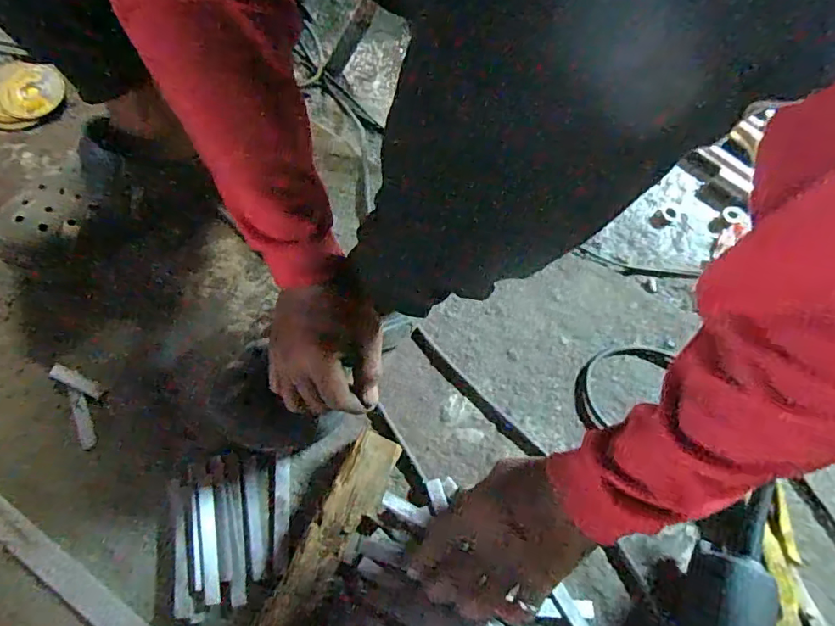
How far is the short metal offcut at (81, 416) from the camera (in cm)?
47.7
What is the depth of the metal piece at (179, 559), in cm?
44.1
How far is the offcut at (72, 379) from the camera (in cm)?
48.8
